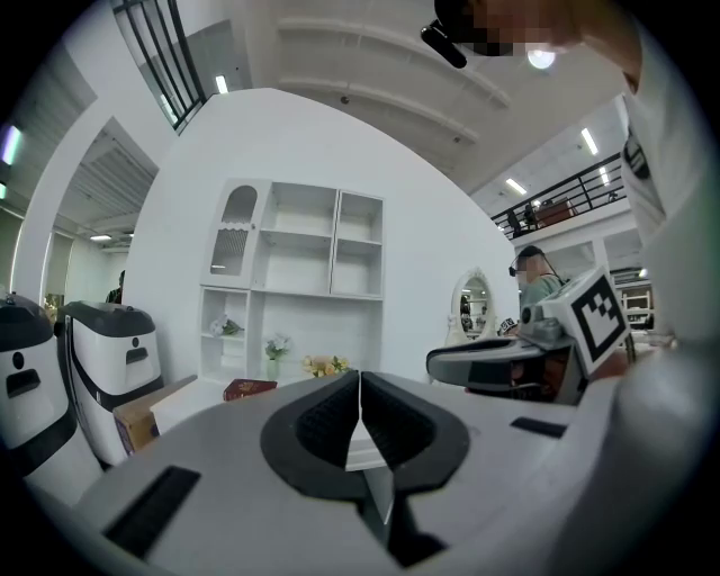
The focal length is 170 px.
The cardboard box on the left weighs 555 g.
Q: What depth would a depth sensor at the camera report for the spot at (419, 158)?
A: about 4.8 ft
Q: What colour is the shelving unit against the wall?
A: White
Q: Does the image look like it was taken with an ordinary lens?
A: No, it has strong fisheye distortion with dark, rounded corners.
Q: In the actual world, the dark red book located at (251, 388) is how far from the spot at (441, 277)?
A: about 4.9 ft
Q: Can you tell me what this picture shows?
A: A fisheye view past a black and grey gripper into a bright room with shelves, flowers, large machines on the left and people on the right.
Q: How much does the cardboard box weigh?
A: 555 g
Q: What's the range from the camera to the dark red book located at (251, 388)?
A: about 2.1 ft
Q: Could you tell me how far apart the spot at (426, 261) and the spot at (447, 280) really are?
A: about 0.8 ft
